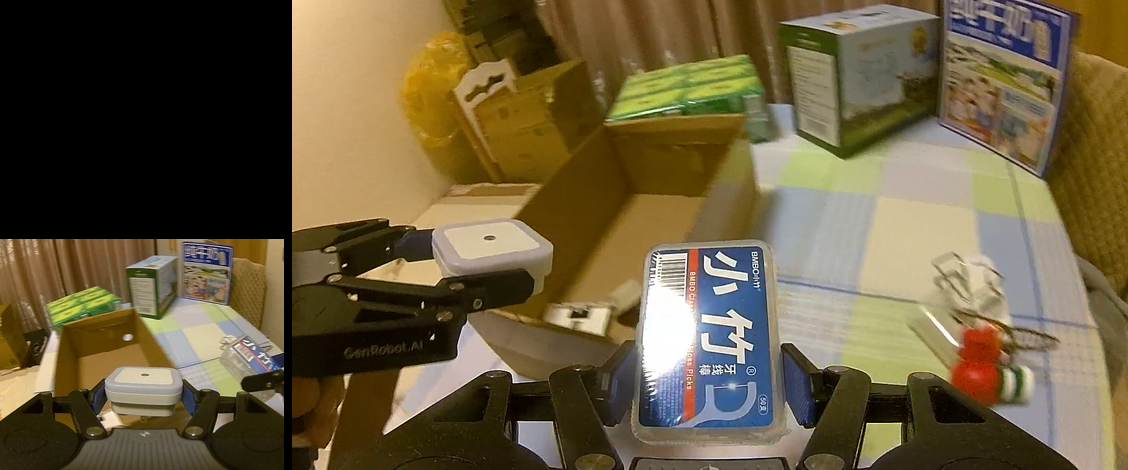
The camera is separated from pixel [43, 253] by 1.118 meters.
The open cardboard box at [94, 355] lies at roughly 0.518 meters from the camera.
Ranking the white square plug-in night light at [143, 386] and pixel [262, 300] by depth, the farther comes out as pixel [262, 300].
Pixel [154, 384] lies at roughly 0.121 meters from the camera.
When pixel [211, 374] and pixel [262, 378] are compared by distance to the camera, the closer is pixel [262, 378].
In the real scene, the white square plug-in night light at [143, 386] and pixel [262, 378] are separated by 0.124 meters, point to point.
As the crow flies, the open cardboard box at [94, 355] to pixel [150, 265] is 0.371 meters.
